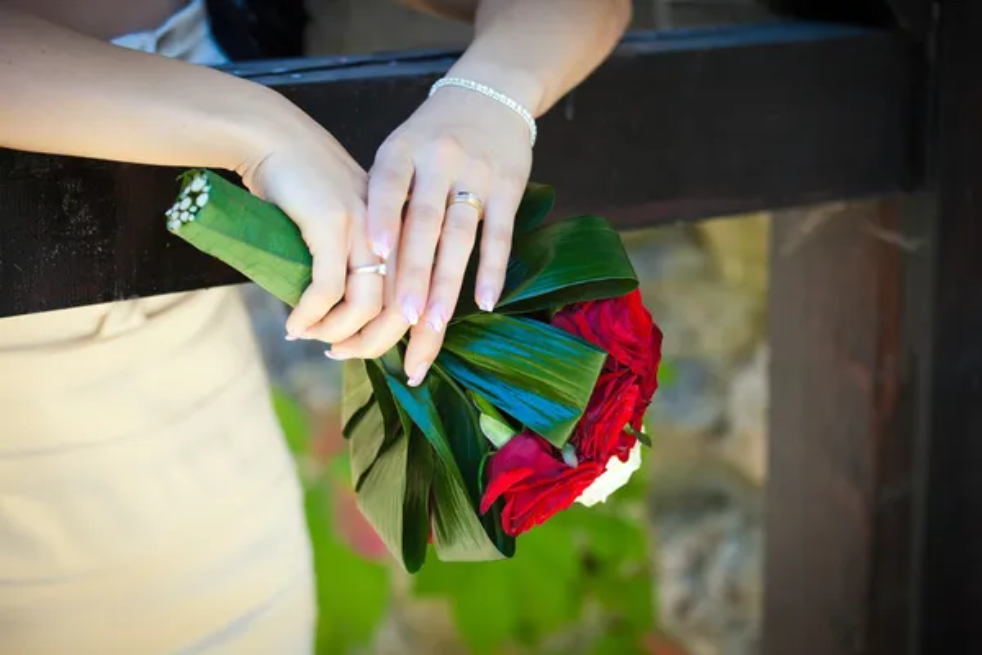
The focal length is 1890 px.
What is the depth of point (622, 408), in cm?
102.6
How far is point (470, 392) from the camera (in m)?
1.06
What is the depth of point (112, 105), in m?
0.99
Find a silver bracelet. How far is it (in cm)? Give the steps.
Location: (493, 97)
Edge pixels: (442, 77), (537, 130)
Size in the image = √((537 - 442)² + (130 - 77)²) = 109 px
Real size ≈ 6.2 cm
Distance = focal length · real size / size in the image = 1890 · 6.2 / 109 = 107.5 cm
